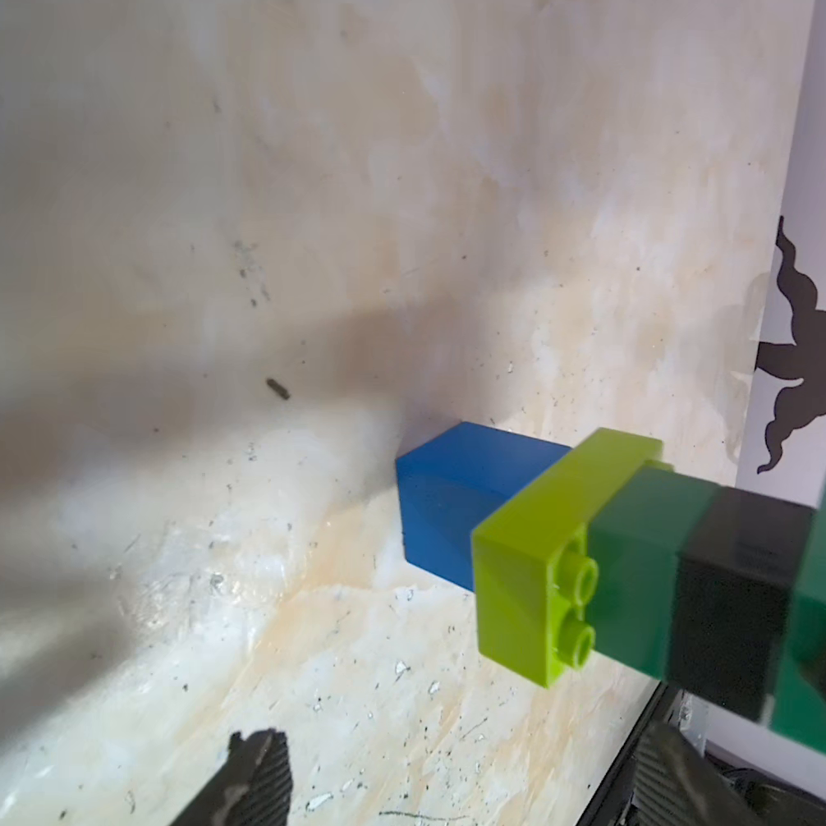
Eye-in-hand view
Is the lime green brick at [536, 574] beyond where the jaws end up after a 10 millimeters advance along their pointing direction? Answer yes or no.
yes
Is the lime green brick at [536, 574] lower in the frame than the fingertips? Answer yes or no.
no
